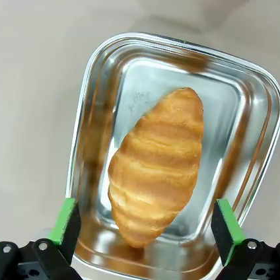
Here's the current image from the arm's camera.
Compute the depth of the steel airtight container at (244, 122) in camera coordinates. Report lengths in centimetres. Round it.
18
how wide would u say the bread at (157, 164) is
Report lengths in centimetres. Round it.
7
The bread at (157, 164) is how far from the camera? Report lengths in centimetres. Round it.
17
